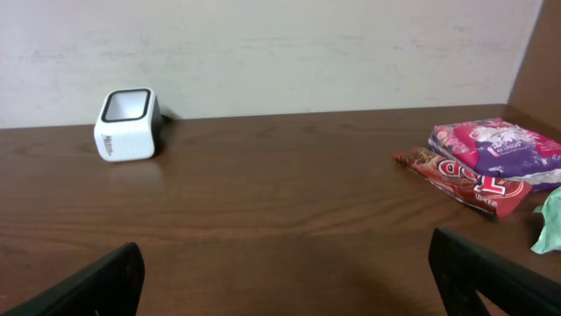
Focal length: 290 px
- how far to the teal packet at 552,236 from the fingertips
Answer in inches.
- 13.3 inches.
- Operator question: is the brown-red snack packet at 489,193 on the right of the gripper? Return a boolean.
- True
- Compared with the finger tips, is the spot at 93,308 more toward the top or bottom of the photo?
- Bottom.
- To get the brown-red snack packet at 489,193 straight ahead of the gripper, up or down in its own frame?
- Down.
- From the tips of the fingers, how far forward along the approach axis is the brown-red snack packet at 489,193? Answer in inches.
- 7.8 inches.
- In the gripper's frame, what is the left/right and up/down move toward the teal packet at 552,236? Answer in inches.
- Right 10.8 inches, then down 4.7 inches.
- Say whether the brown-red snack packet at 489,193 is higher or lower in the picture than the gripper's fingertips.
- Higher.
